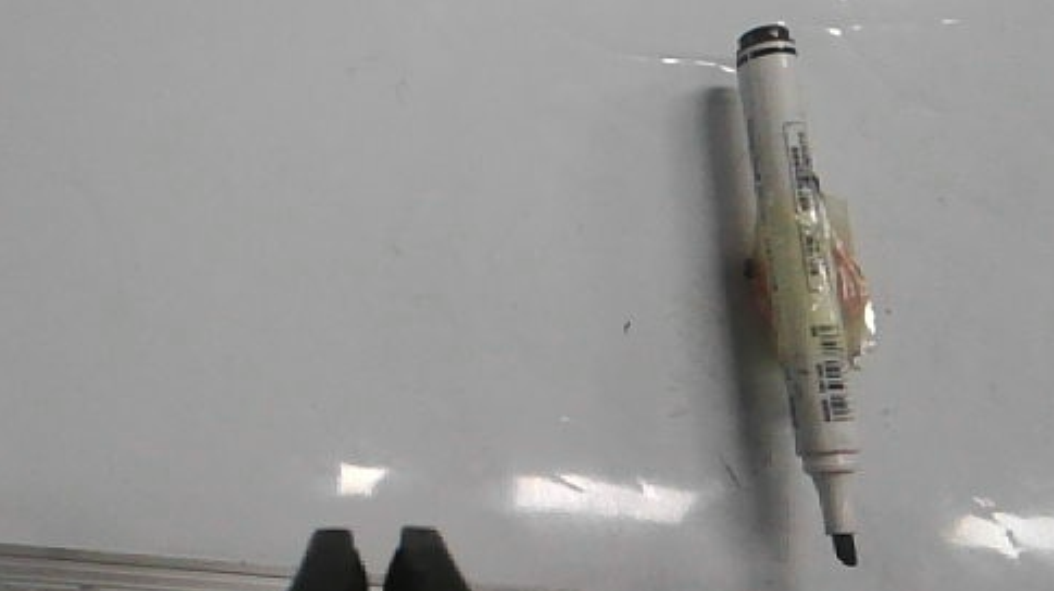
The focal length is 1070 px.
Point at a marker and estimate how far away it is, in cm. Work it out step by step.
Position in the image: (796, 231)
Opposite edges: (768, 27), (841, 561)
Size in pixels = √((841 - 768)² + (561 - 27)²) = 539 px
Physical size ≈ 13.4 cm
Distance from the camera = focal length · physical size / size in pixels = 1070 · 13.4 / 539 = 26.6 cm
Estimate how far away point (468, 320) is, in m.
0.278
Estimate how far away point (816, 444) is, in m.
0.255
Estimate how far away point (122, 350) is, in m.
0.268
